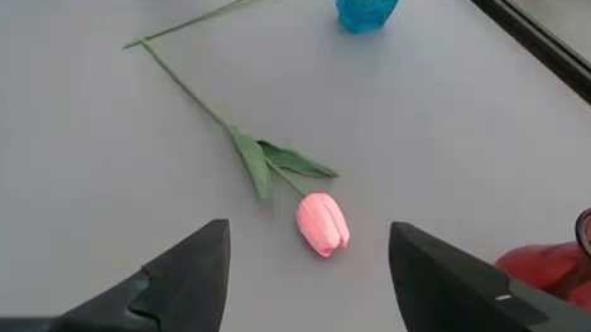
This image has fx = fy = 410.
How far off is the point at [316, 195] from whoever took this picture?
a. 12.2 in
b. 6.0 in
a

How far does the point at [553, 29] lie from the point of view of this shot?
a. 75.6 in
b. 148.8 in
a

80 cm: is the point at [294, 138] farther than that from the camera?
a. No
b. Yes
a

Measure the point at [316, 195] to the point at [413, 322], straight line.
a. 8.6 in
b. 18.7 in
a

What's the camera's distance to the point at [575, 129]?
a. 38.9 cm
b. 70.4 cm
a

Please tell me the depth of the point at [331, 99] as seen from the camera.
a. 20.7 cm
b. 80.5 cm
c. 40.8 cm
c

